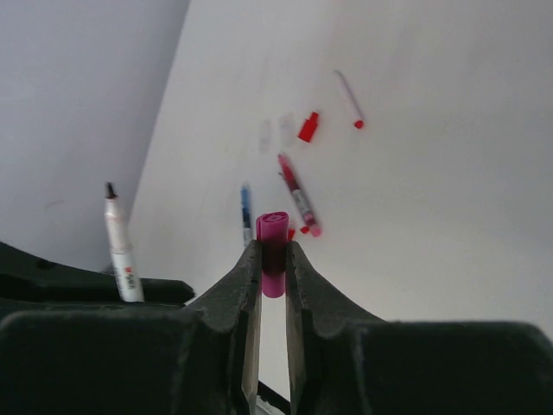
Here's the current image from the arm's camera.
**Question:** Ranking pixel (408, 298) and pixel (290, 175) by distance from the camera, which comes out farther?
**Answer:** Pixel (290, 175)

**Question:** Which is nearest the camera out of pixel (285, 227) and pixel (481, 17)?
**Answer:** Pixel (285, 227)

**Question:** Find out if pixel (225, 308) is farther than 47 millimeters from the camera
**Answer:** Yep

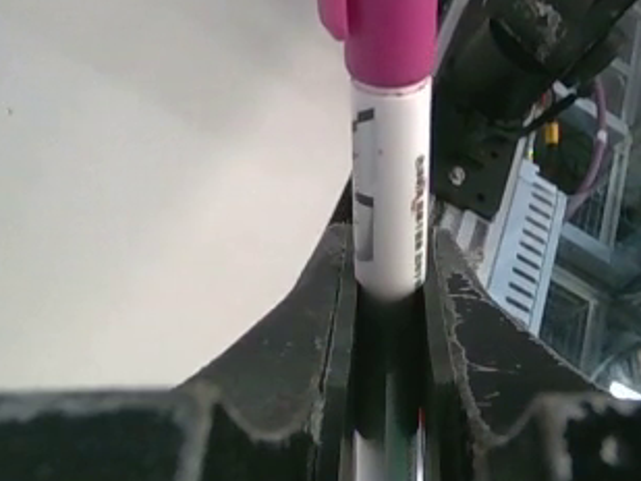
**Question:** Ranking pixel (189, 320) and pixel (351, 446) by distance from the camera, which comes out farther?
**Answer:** Pixel (189, 320)

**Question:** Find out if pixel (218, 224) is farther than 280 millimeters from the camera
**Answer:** Yep

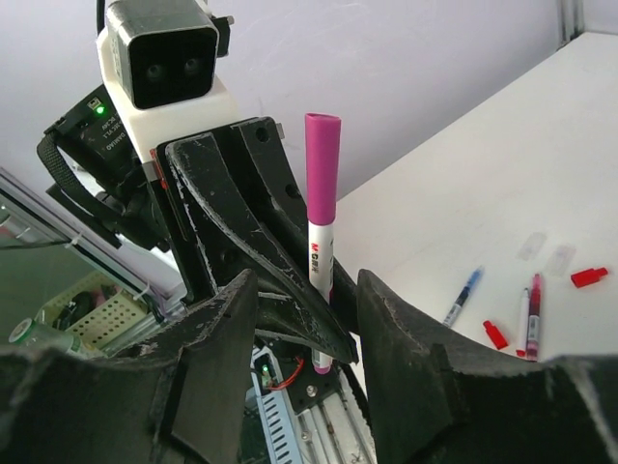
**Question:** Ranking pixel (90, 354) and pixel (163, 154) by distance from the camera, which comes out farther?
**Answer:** Pixel (90, 354)

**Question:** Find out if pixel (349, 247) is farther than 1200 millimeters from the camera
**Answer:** Nope

